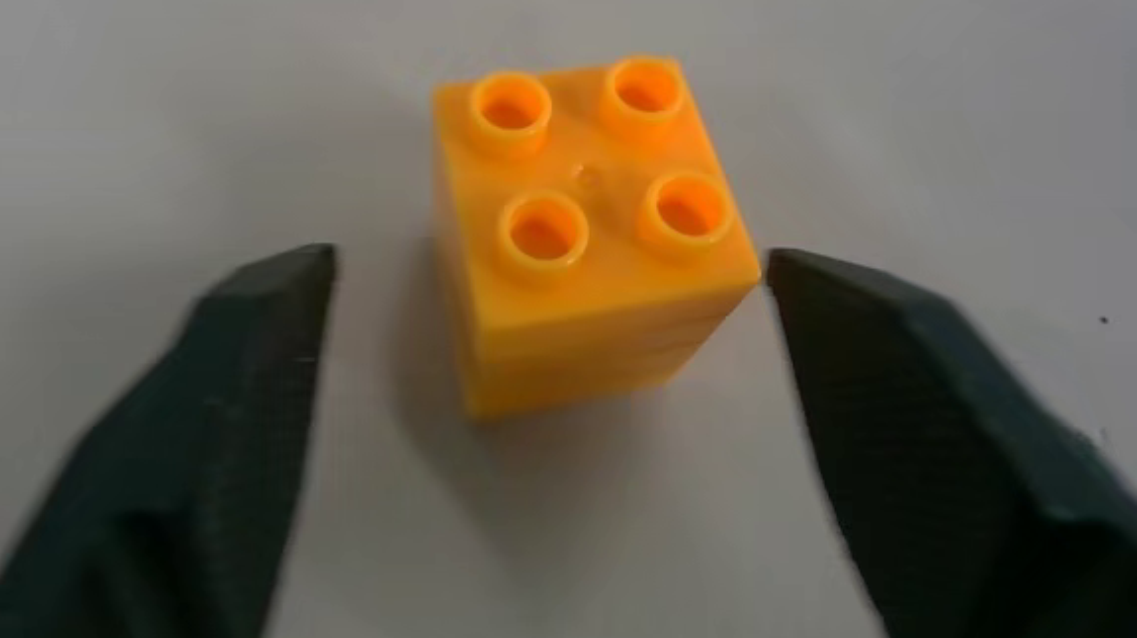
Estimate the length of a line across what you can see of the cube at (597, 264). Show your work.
Physical span ≈ 4.5 cm
Edges: (559, 72), (623, 389)
Span in the image = √((623 - 559)² + (389 - 72)²) = 323 px
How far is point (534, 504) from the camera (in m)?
0.107
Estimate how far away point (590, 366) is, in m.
0.103
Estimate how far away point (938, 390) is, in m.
0.066
